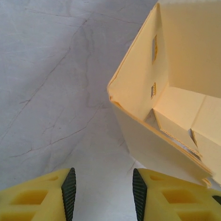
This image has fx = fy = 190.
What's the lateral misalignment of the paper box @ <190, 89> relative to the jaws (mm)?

right 50

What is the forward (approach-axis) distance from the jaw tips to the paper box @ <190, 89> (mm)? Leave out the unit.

33

